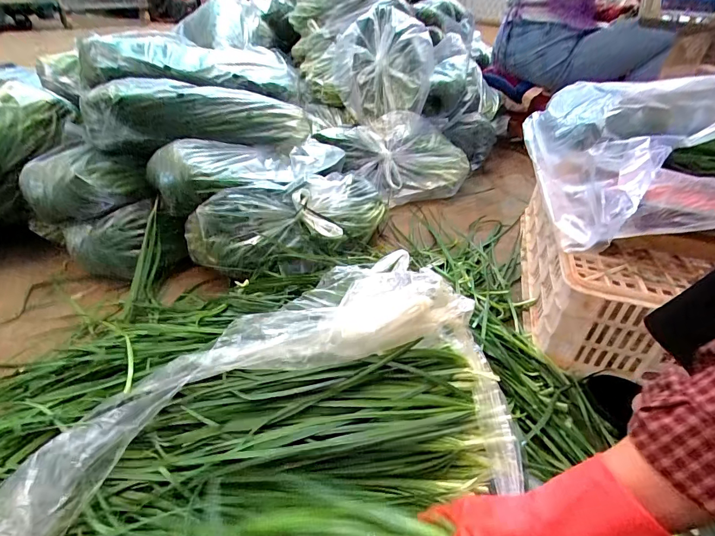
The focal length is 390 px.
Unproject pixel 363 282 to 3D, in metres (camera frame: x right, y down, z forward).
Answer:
(0.008, 0.019, 0.517)

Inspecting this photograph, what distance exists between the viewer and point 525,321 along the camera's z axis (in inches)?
28.32

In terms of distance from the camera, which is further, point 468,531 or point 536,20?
point 536,20

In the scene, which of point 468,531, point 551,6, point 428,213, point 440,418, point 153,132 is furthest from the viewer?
point 551,6

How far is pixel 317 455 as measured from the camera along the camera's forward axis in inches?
17.13

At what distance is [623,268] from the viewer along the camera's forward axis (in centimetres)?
57.6

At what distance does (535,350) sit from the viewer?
2.079 feet

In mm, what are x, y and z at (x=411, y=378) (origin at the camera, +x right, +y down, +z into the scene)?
(68, 139, 489)

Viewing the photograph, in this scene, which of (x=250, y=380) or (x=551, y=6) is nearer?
(x=250, y=380)

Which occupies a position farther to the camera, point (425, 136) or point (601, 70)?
point (601, 70)

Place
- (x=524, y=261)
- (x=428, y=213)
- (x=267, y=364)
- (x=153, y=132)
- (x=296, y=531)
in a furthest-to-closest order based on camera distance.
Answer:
(x=428, y=213) → (x=524, y=261) → (x=153, y=132) → (x=267, y=364) → (x=296, y=531)

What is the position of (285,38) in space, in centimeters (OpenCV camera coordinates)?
(-26.9, -85.7, 144.8)

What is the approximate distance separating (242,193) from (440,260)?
433 mm

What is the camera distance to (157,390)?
1.553 ft

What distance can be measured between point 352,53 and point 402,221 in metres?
0.541

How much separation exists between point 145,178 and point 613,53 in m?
1.381

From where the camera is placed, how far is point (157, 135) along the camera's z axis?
751 mm

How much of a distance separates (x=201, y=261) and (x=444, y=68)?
3.054 ft

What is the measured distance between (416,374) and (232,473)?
0.242m

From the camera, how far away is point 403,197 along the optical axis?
104.8cm

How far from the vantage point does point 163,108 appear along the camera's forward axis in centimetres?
73.3

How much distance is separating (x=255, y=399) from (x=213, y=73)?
68.6 cm

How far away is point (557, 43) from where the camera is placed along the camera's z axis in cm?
121.5
